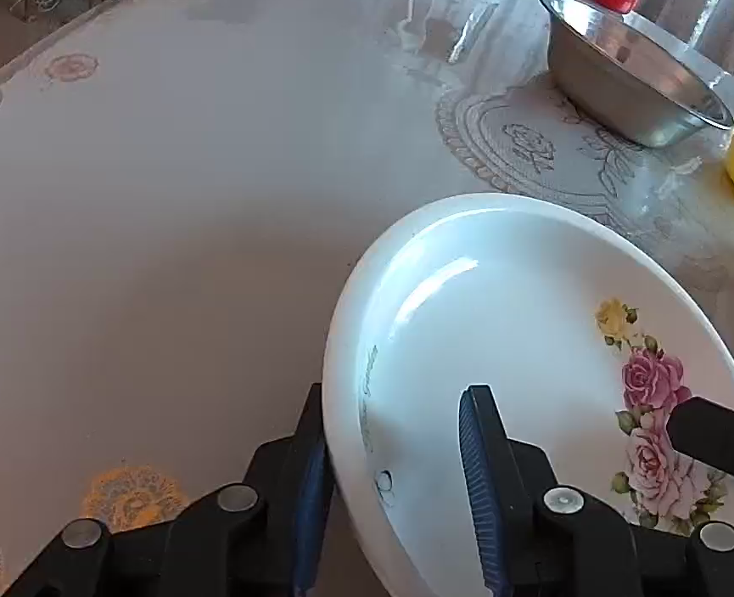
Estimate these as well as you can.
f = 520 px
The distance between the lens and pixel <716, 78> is 65.4 cm.
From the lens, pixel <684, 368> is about 16.2 cm away.
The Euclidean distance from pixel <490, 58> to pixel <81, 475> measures 34.5 cm.
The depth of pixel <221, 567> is 6.5 cm.
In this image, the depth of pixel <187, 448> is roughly 12.1 cm.
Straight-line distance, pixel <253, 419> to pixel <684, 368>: 14.6 cm.
